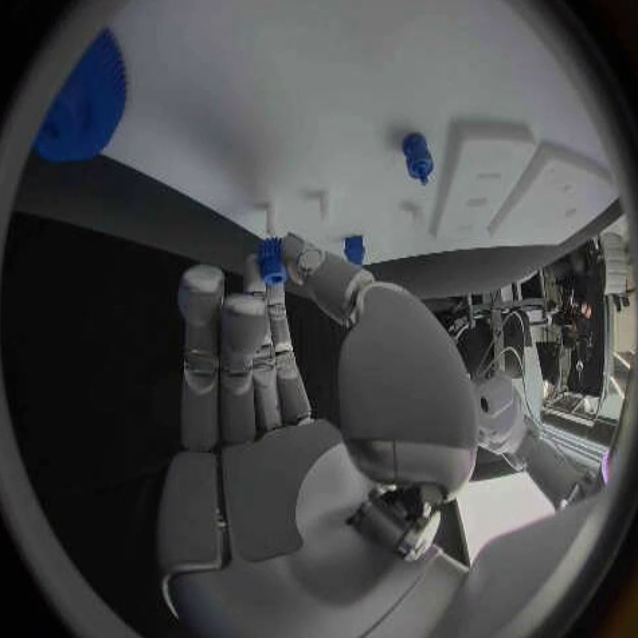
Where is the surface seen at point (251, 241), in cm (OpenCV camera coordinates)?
(-7.3, -6.8, 18.2)

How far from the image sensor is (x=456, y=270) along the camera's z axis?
11.20 inches

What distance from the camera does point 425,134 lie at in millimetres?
66

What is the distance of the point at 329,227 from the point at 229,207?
0.089 metres

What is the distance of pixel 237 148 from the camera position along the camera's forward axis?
73mm

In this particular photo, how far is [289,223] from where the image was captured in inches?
5.91

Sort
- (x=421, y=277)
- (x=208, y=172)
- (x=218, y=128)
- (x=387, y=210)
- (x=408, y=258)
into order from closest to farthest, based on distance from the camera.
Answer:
(x=218, y=128), (x=208, y=172), (x=387, y=210), (x=408, y=258), (x=421, y=277)

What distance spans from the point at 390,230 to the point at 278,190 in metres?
0.112

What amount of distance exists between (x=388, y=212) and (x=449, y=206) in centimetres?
5.0

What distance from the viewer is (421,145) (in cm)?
6.7

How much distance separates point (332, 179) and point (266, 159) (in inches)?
1.68

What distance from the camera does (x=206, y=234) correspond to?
0.152m

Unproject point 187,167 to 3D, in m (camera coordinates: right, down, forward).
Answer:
(-0.077, -0.072, 0.074)

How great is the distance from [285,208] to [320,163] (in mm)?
48

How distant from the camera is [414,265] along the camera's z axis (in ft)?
0.889

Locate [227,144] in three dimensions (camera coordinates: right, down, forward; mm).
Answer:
(-47, -73, 69)

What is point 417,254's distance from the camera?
0.715ft

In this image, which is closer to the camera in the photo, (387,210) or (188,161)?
(188,161)

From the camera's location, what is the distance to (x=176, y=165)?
2.77 inches

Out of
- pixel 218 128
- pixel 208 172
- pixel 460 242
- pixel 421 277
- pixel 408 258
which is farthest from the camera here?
pixel 421 277

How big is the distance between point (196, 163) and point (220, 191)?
27 mm

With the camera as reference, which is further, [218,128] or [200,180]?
[200,180]
